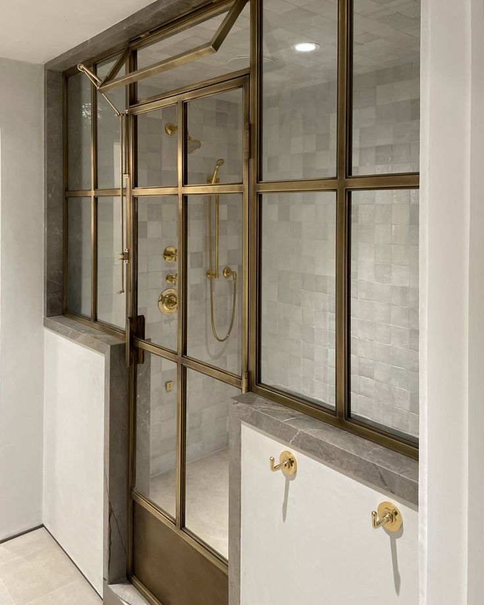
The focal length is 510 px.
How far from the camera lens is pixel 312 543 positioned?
130cm

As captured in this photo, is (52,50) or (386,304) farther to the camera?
(52,50)

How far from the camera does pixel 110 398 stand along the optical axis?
208cm

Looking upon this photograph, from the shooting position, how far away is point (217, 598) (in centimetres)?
171

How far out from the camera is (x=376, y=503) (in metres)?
1.14

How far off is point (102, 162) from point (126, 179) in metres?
0.28

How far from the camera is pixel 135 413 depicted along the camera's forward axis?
211 centimetres

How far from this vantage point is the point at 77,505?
7.88ft

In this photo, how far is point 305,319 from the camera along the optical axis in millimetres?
1383

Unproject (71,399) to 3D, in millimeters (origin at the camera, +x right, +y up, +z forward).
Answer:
(-806, -458, 2422)

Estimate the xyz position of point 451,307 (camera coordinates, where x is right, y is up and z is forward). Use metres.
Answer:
(0.31, -0.01, 0.75)

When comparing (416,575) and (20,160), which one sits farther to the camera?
(20,160)

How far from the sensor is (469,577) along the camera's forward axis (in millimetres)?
743

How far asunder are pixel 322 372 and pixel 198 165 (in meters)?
0.81

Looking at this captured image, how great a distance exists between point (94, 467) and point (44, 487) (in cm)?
68

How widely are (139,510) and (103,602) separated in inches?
18.3

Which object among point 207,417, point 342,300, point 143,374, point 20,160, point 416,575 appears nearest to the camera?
point 416,575

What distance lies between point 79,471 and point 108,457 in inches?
13.9

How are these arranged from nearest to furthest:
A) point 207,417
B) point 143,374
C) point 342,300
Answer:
point 342,300, point 207,417, point 143,374

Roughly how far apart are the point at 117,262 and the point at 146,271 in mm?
246

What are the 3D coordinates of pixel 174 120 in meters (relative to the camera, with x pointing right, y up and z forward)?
(-0.23, 0.63, 1.77)

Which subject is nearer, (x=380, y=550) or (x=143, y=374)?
(x=380, y=550)

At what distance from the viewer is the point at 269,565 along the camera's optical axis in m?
1.43
